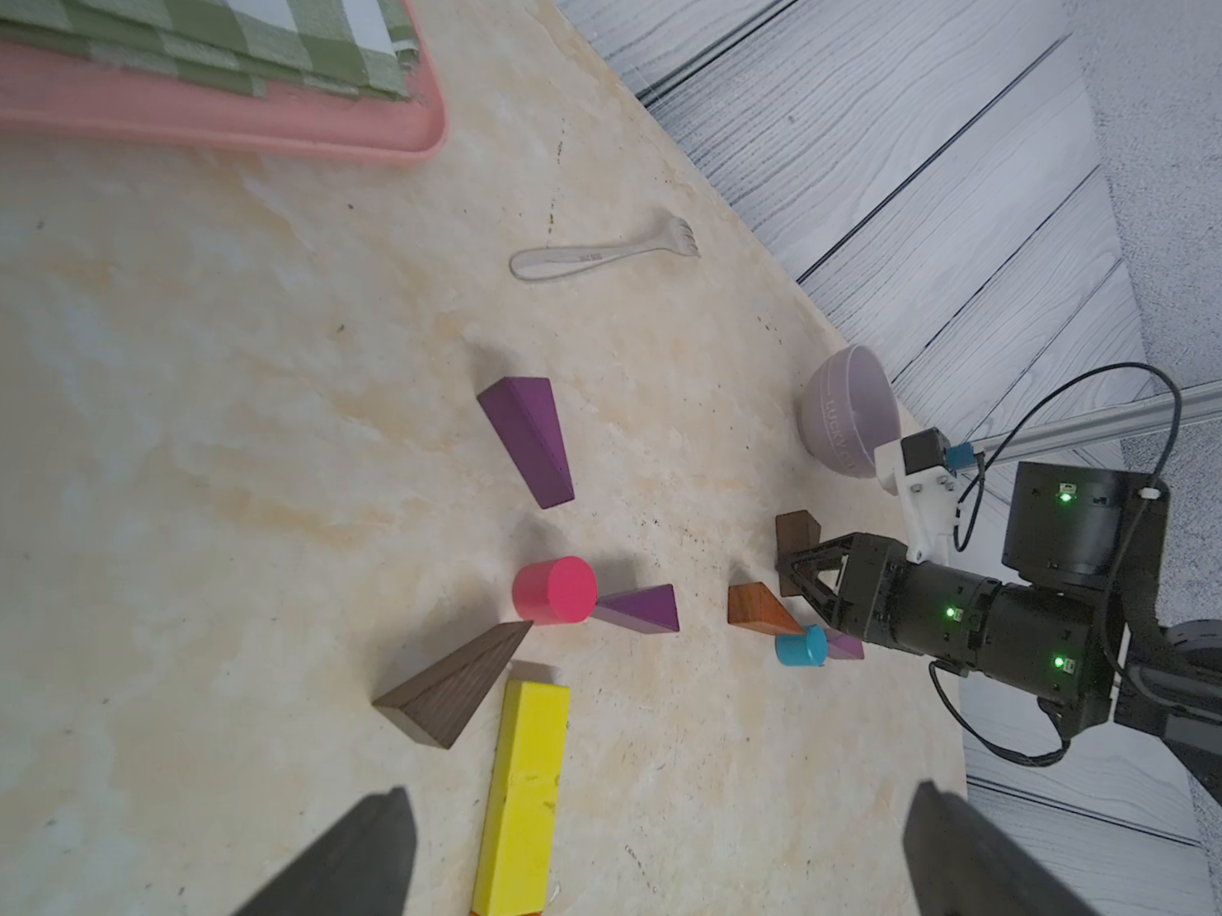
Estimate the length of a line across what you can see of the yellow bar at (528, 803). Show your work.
Real span ≈ 3.1 cm
Edges: (489, 798), (556, 808)
Span in pixels = sqrt((556 - 489)^2 + (808 - 798)^2) = 68 px
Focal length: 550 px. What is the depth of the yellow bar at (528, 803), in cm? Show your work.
Depth = focal length * real span / span in pixels = 550 * 3.1 / 68 = 25.1 cm
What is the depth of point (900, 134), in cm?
47.1
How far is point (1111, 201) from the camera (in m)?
0.534
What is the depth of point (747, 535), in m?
0.431
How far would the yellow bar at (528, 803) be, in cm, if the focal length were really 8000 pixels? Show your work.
Depth = focal length * real span / span in pixels = 8000 * 3.1 / 68 = 364.7 cm
